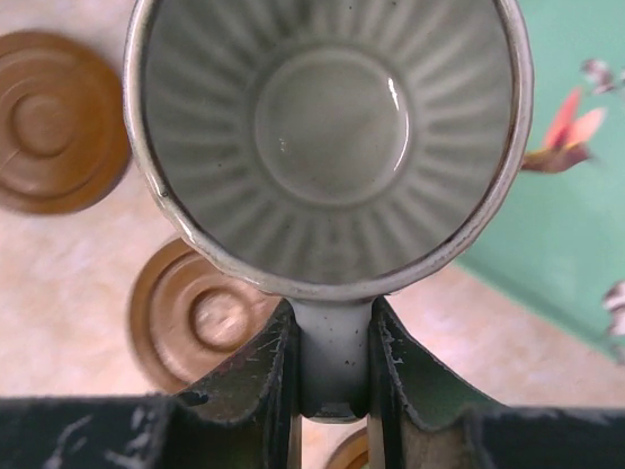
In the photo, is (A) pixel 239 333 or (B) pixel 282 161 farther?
(A) pixel 239 333

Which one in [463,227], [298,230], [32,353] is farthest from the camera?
[32,353]

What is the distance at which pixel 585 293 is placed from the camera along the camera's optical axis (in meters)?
0.280

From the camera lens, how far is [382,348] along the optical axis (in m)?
0.098

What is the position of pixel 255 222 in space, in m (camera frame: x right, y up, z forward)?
(-0.014, 0.003, 0.123)

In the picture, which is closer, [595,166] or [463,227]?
[463,227]

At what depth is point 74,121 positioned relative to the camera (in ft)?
0.989

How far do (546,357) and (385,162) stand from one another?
0.709ft

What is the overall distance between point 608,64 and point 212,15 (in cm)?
26.1

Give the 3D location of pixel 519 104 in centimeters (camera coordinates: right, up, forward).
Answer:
(4.6, 2.9, 10.4)

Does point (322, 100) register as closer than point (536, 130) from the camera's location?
Yes

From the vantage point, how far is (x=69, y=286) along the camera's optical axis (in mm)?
313

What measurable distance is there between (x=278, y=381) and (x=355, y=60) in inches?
3.52

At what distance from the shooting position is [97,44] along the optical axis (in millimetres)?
307

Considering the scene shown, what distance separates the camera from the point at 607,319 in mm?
279

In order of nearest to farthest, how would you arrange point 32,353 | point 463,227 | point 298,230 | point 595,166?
point 463,227
point 298,230
point 595,166
point 32,353

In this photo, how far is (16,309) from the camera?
1.040ft

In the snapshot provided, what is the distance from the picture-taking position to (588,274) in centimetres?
27.9

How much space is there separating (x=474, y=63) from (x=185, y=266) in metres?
0.225

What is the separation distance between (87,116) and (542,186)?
27.4cm

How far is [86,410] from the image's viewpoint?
35mm

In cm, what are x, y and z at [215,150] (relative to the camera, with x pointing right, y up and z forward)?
(-2.4, 2.1, 12.4)

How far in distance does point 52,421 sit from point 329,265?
88 mm
